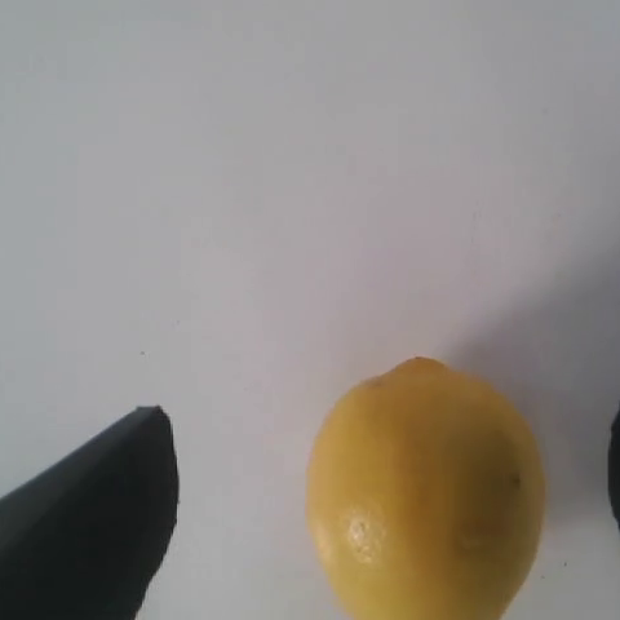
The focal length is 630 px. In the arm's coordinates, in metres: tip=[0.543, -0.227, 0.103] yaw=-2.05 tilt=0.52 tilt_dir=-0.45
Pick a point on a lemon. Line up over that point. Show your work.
Lemon: at (426, 485)
Where the gripper would land: (394, 441)
Offset right in the image: about 0.007 m
Offset up in the image: about -0.009 m
Image right, in the arm's axes = (cos(yaw), sin(yaw)) = (cos(-2.05), sin(-2.05)) = (-0.461, -0.887)
Image up, in the arm's axes = (-sin(yaw), cos(yaw)) = (0.887, -0.461)
Move = offset right * image right + offset up * image up = 0.007 * (-0.461, -0.887) + (-0.009) * (0.887, -0.461) = (-0.011, -0.002) m
Goal = tip + move = (0.543, -0.227) + (-0.011, -0.002) = (0.532, -0.229) m
Distance to move = sqrt((-0.011)^2 + (-0.002)^2) = 0.011 m
Lined up before the move (within 0.02 m)? 0.011 < 0.02, so yes
